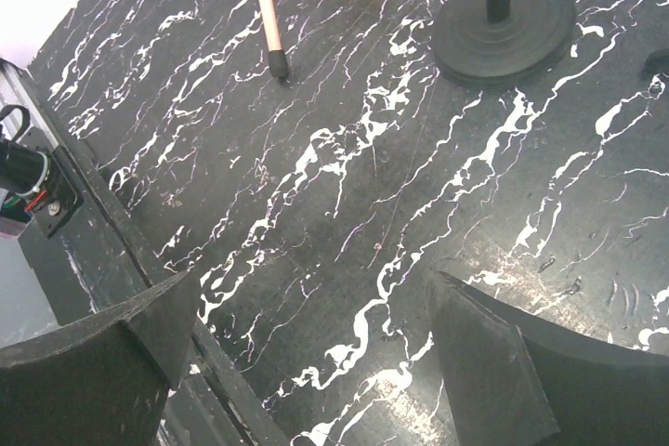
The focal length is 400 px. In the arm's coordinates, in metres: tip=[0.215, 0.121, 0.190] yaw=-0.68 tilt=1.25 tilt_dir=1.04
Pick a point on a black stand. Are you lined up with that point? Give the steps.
Black stand: at (503, 39)
Where the gripper would land, going straight down: (407, 325)
Offset right in the image ≈ 0.102 m
Offset up in the image ≈ 0.221 m
Image right, in the arm's axes = (cos(yaw), sin(yaw)) = (cos(-0.68), sin(-0.68)) = (0.778, -0.629)
Image up, in the arm's axes = (-sin(yaw), cos(yaw)) = (0.629, 0.778)
Move = offset right × image right + offset up × image up = 0.102 × (0.778, -0.629) + 0.221 × (0.629, 0.778) = (0.218, 0.108) m
Goal = tip + move = (0.215, 0.121) + (0.218, 0.108) = (0.433, 0.229) m
Length of the move = √(0.218² + 0.108²) = 0.243 m
Lined up (within 0.02 m)? 0.243 ≥ 0.02, so no
